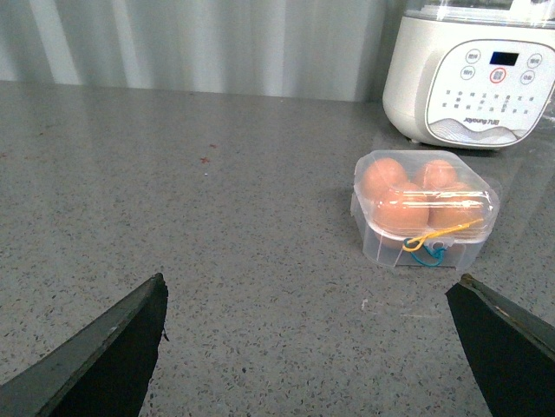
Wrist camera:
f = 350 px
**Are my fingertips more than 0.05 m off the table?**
yep

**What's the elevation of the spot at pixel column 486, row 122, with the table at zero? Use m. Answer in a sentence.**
Relative to the table, the height of the spot at pixel column 486, row 122 is 0.056 m.

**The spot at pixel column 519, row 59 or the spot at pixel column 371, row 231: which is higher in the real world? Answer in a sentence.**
Of the spot at pixel column 519, row 59 and the spot at pixel column 371, row 231, the spot at pixel column 519, row 59 is higher.

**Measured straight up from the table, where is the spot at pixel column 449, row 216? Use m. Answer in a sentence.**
Measured up from the table, the spot at pixel column 449, row 216 is at 0.047 m.

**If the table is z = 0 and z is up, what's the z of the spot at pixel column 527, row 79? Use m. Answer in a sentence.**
The spot at pixel column 527, row 79 is 0.113 m above the table.

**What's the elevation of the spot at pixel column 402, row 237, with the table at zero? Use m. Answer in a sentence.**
Relative to the table, the height of the spot at pixel column 402, row 237 is 0.030 m.

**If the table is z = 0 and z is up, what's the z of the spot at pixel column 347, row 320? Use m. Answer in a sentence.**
Relative to the table, the height of the spot at pixel column 347, row 320 is 0.000 m.

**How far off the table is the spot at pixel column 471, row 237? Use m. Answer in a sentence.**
Measured up from the table, the spot at pixel column 471, row 237 is at 0.031 m.

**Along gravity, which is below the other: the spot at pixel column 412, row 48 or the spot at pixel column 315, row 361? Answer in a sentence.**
The one that's lower is the spot at pixel column 315, row 361.

